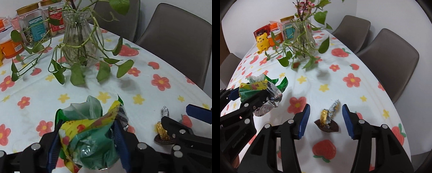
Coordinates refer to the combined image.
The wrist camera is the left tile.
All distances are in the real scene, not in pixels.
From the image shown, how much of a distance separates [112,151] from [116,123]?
24 mm

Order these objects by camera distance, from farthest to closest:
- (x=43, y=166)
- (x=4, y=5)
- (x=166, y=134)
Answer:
(x=4, y=5)
(x=166, y=134)
(x=43, y=166)

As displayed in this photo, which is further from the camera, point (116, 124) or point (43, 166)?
point (116, 124)

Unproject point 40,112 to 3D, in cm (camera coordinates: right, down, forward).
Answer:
(-13.0, 5.3, 22.5)

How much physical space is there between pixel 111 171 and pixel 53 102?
0.571 feet

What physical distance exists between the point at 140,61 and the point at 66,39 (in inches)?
8.17

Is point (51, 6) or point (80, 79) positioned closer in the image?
point (80, 79)

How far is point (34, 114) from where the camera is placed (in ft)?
0.723

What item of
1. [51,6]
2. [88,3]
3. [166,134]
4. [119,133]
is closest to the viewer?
[119,133]

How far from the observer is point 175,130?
0.117 meters

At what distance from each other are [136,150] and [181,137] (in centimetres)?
6.2

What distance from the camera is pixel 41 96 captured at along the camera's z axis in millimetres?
255

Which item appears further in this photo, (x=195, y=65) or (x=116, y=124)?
(x=195, y=65)

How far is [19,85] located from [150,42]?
2.352 feet

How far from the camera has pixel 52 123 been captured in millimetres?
211

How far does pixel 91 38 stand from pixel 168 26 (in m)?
0.621

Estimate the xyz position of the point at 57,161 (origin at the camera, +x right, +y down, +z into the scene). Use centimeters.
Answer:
(-7.3, 11.9, 16.3)

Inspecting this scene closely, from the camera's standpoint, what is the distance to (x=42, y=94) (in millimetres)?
259

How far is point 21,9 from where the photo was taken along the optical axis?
1.054 ft

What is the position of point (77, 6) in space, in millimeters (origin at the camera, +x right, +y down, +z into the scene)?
(-62, -197, 256)

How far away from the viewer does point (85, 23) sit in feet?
0.860

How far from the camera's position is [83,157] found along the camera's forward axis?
78 mm

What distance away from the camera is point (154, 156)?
0.212 feet
